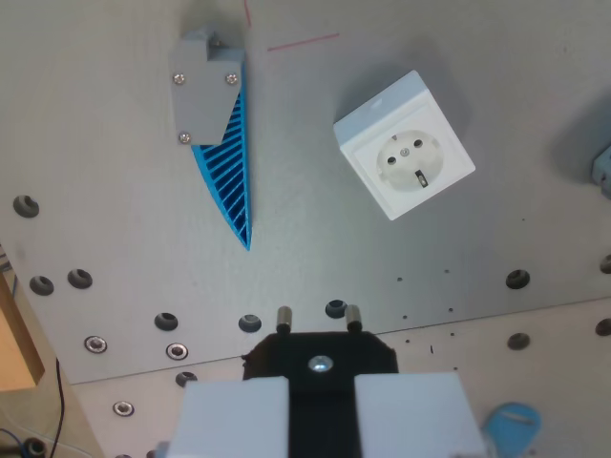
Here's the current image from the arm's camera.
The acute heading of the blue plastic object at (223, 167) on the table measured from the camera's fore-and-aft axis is 3°.
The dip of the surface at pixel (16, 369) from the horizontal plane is 1°.
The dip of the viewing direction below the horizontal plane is 62°.
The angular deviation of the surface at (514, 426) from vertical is 88°.
